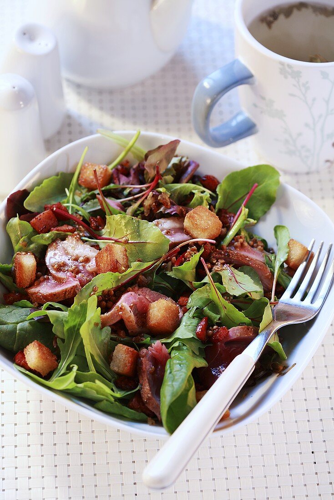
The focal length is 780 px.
line length the arugula leaf at (178, 387) to the golden crouton at (163, 317) ... 5cm
line length the fork handle at (198, 424) to the fork tine at (308, 275) ... 14cm
the golden crouton at (163, 317) width ... 2cm
further back: the fork tine at (308, 275) or the fork handle at (198, 424) ... The fork tine
nearest pick (the arugula leaf at (178, 387), the blue mug handle at (210, 100)) ... The arugula leaf
the golden crouton at (163, 317) depth estimate ... 46cm
